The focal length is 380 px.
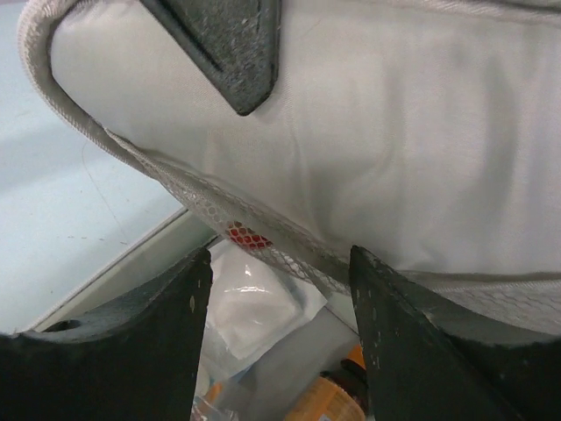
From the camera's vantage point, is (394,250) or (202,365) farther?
(202,365)

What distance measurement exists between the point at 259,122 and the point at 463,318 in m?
0.08

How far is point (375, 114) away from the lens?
10.4 centimetres

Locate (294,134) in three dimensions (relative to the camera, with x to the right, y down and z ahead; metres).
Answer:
(0.004, -0.023, 0.113)

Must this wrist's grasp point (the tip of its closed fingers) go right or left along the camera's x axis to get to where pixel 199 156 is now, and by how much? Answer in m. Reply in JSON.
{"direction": "left", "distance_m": 0.028}

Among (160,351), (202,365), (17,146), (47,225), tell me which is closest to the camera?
(160,351)

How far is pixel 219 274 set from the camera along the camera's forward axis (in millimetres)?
294

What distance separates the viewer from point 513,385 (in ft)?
0.16

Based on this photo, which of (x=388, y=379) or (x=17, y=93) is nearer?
(x=388, y=379)

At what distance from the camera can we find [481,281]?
0.388 feet

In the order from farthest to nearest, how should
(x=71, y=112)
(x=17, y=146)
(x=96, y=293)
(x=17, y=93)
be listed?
(x=17, y=93) > (x=17, y=146) > (x=96, y=293) > (x=71, y=112)

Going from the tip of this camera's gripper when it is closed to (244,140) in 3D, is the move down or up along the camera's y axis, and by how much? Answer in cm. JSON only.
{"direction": "up", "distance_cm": 4.0}

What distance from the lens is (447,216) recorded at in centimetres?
11.1

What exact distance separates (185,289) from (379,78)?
0.260 feet

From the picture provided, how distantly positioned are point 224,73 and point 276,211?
0.05m

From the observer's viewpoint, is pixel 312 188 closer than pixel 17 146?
Yes

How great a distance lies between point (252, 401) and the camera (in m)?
0.29

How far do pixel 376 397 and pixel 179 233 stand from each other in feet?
0.67

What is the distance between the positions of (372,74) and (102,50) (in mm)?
81

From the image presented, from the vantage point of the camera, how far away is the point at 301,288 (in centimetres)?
30.3

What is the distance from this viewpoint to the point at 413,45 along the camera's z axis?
0.10 m

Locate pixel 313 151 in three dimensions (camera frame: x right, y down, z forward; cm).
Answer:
(1.0, -1.8, 11.5)

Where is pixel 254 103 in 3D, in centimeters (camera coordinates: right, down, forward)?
(-0.7, -3.0, 10.5)

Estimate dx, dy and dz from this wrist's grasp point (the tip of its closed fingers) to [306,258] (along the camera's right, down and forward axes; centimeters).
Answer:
(1.0, 0.1, -0.3)

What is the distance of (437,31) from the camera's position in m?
0.09

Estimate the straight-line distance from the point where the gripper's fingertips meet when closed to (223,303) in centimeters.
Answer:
14.9

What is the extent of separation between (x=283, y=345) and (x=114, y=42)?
26.8cm
